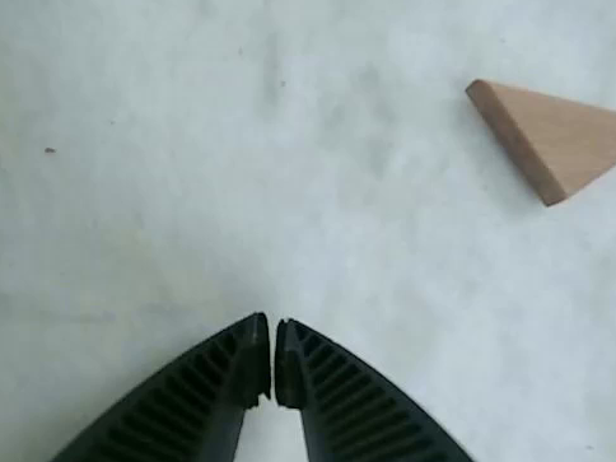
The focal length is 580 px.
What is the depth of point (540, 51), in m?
0.158
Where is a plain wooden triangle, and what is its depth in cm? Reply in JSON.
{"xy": [563, 135], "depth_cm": 15.0}
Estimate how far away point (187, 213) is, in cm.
14.7
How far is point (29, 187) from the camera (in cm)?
14.4
